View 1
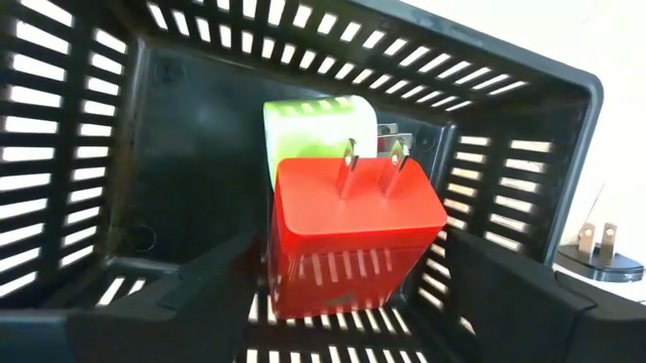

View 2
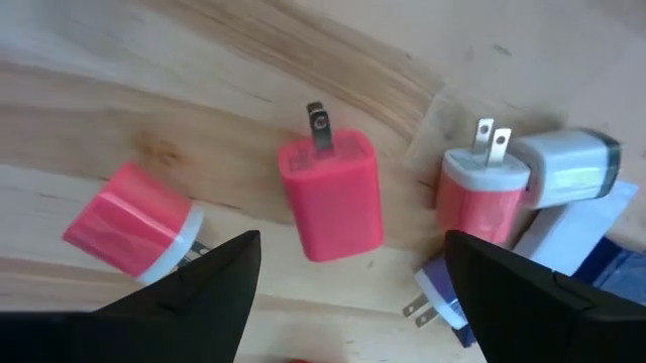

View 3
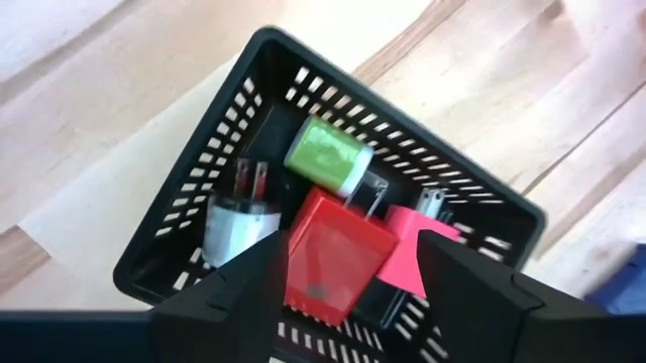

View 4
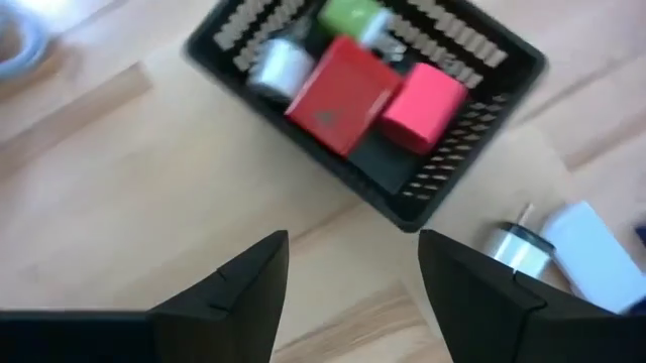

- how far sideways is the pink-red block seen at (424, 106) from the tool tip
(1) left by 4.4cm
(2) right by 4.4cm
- 2
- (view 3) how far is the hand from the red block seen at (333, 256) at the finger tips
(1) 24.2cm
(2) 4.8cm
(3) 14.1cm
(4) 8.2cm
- 2
